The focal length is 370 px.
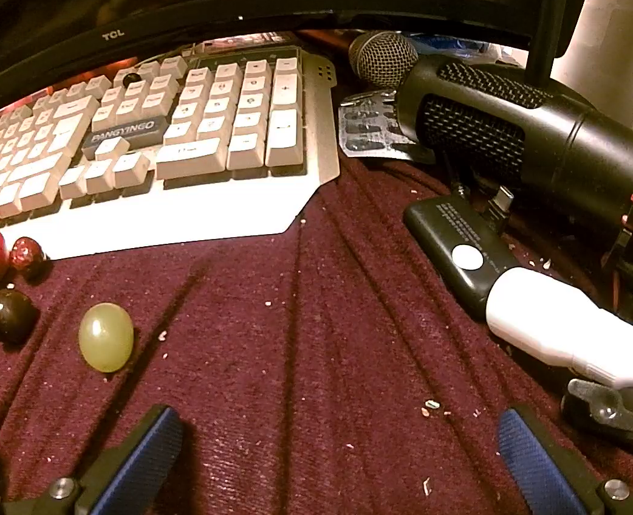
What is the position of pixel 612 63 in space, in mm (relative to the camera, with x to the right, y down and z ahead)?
(207, -151, 179)

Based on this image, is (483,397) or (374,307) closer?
(483,397)

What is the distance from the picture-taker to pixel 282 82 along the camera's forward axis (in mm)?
201

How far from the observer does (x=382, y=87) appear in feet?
0.82

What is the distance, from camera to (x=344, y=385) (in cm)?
11.3

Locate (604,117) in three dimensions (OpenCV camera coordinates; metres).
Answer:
(0.109, -0.059, 0.106)

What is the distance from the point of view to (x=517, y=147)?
0.13 meters

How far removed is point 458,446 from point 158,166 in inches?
6.88

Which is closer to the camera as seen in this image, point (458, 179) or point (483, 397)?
point (483, 397)

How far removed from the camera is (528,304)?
10.4cm

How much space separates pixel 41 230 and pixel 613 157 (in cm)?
27.7

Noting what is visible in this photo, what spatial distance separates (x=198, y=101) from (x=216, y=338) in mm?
145

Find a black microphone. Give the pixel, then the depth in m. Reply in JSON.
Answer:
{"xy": [556, 147], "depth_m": 0.114}

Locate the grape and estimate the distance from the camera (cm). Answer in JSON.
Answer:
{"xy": [106, 337], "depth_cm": 11.3}

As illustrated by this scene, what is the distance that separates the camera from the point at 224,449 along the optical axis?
0.10 meters

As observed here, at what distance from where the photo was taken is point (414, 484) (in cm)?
9.0

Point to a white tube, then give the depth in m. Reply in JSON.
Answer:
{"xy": [574, 329], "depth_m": 0.088}

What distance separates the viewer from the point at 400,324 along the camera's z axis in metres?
0.12

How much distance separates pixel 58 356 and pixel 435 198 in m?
0.17

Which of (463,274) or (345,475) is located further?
(463,274)
